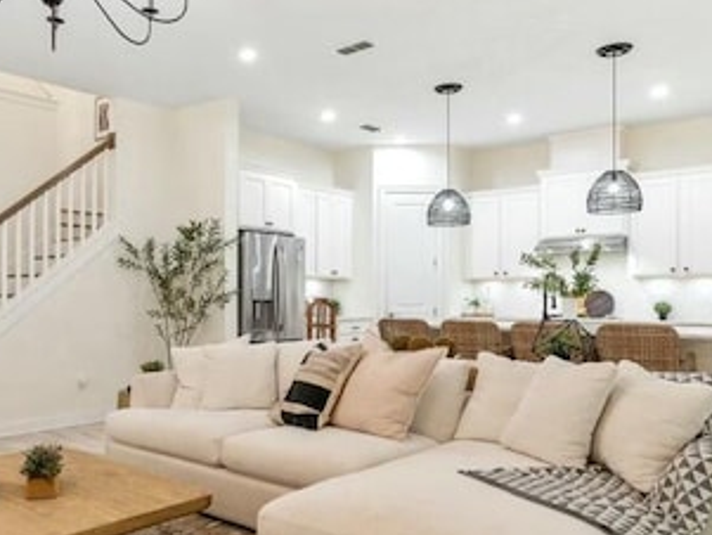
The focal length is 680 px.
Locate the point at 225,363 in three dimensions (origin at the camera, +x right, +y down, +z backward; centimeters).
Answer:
(-82, 59, -408)

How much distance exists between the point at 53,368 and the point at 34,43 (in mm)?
2694

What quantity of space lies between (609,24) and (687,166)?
322cm

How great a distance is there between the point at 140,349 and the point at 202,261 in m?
1.06

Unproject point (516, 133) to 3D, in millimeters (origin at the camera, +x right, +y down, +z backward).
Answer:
(1787, -1526, -8226)

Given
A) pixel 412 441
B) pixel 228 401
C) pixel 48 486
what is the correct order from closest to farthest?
pixel 48 486, pixel 412 441, pixel 228 401

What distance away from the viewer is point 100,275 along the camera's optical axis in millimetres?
6058

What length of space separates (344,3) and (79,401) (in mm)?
4054

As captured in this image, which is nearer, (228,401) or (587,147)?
(228,401)

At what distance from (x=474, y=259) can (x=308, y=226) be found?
7.00 feet

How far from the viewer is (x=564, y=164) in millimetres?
8080

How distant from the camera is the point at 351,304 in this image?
8.70 m

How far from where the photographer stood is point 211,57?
533 cm

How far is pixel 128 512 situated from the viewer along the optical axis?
2.30m

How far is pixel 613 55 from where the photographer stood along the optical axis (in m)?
5.60

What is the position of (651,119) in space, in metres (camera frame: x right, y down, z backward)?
(3.04, -1.54, -7.71)

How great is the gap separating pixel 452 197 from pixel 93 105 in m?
4.13

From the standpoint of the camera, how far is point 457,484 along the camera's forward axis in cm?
234

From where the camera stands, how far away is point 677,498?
7.35 ft

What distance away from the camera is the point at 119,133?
629cm

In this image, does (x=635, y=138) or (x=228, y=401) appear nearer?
(x=228, y=401)

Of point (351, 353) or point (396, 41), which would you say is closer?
point (351, 353)

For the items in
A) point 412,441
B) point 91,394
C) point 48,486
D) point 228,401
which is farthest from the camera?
point 91,394
